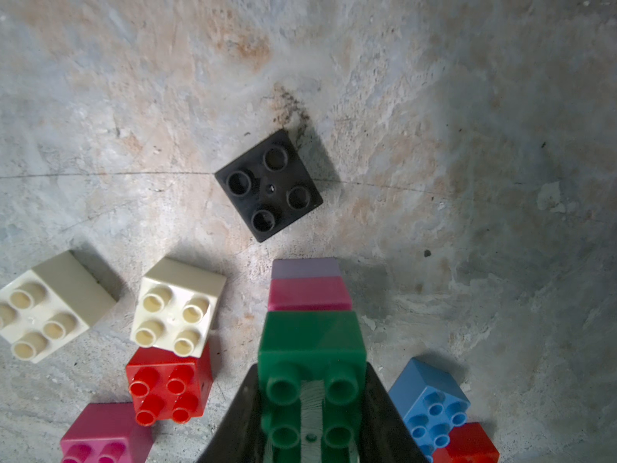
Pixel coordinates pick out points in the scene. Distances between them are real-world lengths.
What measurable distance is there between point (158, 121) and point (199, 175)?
2.5cm

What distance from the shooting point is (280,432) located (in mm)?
77

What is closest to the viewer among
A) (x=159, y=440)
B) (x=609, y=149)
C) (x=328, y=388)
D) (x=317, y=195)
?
(x=328, y=388)

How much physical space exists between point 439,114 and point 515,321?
0.128 meters

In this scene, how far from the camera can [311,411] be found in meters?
0.080

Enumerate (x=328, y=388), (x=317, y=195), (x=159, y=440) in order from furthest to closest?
(x=159, y=440) → (x=317, y=195) → (x=328, y=388)

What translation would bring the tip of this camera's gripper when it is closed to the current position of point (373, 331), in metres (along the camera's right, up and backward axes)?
(0.037, -0.004, -0.053)

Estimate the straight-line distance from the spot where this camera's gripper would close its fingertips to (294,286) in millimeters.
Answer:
32

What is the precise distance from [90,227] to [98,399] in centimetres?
9.4

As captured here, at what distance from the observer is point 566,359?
6.81 inches

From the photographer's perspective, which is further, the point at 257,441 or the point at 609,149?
the point at 609,149

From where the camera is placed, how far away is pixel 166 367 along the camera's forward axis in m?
0.121

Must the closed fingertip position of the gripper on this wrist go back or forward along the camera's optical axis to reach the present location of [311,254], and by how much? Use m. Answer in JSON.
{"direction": "forward", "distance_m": 0.036}

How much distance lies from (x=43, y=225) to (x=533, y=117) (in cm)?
22.8

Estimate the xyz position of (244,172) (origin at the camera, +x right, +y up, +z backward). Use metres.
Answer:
(-0.023, 0.020, -0.093)

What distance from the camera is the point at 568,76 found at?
0.117m

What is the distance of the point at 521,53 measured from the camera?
11.2 cm

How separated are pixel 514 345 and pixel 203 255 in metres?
0.192

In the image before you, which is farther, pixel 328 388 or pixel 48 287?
pixel 48 287

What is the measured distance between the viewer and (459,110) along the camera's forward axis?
0.384 ft

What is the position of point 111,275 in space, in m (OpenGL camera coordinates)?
(-0.095, -0.020, -0.124)

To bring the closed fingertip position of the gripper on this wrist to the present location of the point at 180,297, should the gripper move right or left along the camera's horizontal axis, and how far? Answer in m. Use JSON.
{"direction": "left", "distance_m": 0.055}

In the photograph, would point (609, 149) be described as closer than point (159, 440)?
Yes

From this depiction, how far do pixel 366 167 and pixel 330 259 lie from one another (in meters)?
0.045

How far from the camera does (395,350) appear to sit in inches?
6.06

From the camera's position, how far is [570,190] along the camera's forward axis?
135 mm

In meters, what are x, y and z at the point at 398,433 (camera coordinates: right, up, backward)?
(0.022, -0.047, -0.065)
